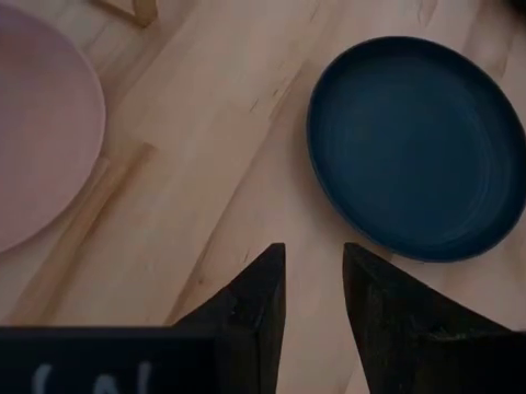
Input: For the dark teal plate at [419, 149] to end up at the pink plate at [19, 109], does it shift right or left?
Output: left
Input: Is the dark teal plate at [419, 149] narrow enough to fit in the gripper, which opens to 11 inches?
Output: yes
